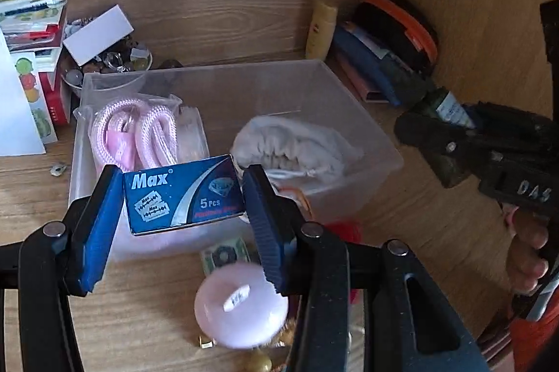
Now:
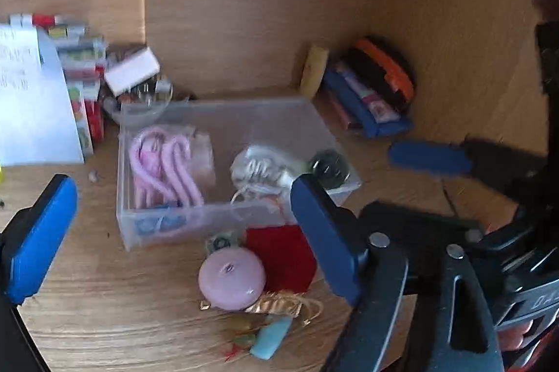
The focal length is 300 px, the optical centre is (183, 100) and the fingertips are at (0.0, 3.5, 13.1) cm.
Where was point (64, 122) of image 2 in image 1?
[15, 103]
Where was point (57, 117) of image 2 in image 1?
[6, 98]
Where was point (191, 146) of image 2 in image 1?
[176, 122]
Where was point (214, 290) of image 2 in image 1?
[217, 321]
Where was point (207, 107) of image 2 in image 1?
[194, 74]
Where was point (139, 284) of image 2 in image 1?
[115, 314]
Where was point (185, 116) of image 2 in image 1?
[168, 87]
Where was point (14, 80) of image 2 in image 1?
out of view
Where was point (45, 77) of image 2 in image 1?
out of view
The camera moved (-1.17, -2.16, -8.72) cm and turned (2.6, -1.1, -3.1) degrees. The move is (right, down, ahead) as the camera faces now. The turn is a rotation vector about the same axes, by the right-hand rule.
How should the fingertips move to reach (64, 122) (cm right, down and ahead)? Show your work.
In image 1: (15, 103)
Lens distortion: too large to triangulate
Depth ≈ 34.3 cm
Right of the camera ≈ -14.5 cm
Down from the camera ≈ 2.7 cm
From the fingertips = (right, down, depth) - fingertips = (-14.5, 2.7, 34.3) - (0.0, 3.5, 13.1) = (-14.5, -0.8, 21.2) cm
Between the fingers? no
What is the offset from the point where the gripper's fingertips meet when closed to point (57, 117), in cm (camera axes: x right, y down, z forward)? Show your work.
In image 1: (6, 98)
Lens distortion: too large to triangulate
Depth ≈ 33.4 cm
Right of the camera ≈ -15.1 cm
Down from the camera ≈ 2.1 cm
From the fingertips = (right, down, depth) - fingertips = (-15.1, 2.1, 33.4) - (0.0, 3.5, 13.1) = (-15.1, -1.4, 20.3) cm
Between the fingers? no
